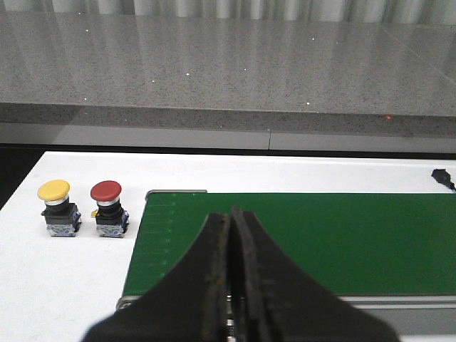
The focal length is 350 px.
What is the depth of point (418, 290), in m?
0.35
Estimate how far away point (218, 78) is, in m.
0.70
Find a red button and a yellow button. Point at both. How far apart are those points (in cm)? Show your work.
Red button: at (107, 190), depth: about 45.3 cm
Yellow button: at (53, 190), depth: about 45.0 cm
Offset across the image: about 6.7 cm
Depth offset = 45.3 - 45.0 = 0.3 cm
Straight-line distance = sqrt(offset across the image^2 + depth offset^2) = sqrt(6.7^2 + 0.3^2) = 6.7 cm
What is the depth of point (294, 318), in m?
0.06
